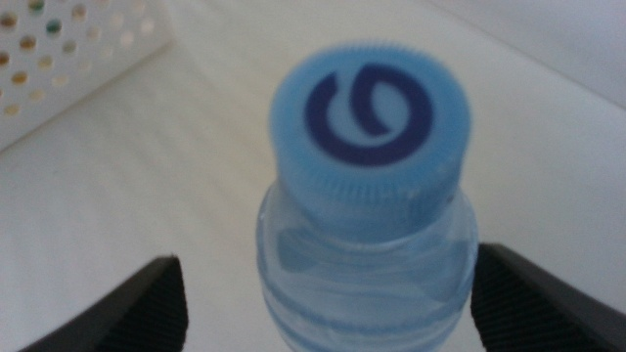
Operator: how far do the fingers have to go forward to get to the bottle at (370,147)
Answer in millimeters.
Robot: Around 126 mm to go.
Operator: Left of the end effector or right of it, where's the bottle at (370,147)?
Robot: Easy: right.
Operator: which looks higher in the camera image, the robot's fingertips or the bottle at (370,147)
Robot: In the camera image, the bottle at (370,147) appears higher than the robot's fingertips.
